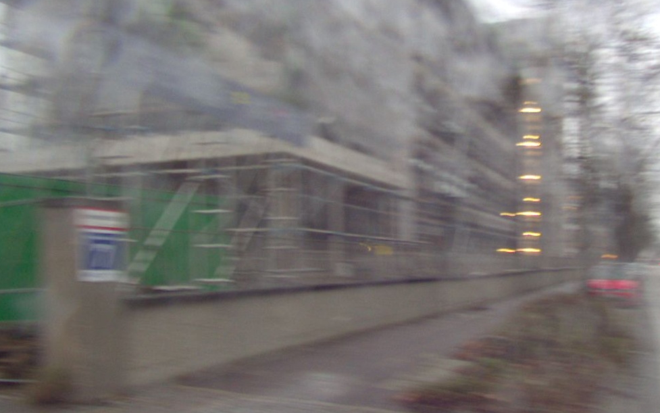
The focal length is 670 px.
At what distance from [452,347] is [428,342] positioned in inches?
34.7

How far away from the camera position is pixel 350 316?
12.5 metres

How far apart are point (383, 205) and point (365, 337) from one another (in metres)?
21.8

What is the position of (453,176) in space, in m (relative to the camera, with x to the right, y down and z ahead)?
(8.61, -1.99, 46.38)

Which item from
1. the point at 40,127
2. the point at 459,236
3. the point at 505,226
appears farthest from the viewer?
the point at 505,226

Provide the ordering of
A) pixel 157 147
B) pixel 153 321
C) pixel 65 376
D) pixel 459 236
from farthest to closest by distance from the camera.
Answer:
pixel 459 236 > pixel 157 147 > pixel 153 321 > pixel 65 376

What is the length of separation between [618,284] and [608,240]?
4038 mm

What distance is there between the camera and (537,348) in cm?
932

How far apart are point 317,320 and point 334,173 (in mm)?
17122

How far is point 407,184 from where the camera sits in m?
34.5

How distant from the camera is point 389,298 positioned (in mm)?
14264

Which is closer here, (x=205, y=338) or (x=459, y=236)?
(x=205, y=338)

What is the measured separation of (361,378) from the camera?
26.2ft

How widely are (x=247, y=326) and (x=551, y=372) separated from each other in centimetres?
415

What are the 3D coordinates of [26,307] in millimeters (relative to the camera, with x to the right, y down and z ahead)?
(-4779, 1584, 11129)

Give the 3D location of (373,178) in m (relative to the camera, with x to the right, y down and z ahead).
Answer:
(1.97, -1.23, 30.24)

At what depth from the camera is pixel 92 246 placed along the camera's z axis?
6777mm

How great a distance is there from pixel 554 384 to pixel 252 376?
3.65 m

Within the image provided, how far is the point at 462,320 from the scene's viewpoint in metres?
15.6

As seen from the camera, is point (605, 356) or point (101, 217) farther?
point (605, 356)

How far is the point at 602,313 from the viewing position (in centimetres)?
1099

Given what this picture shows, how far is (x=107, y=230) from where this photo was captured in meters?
6.98

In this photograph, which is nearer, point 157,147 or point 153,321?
point 153,321
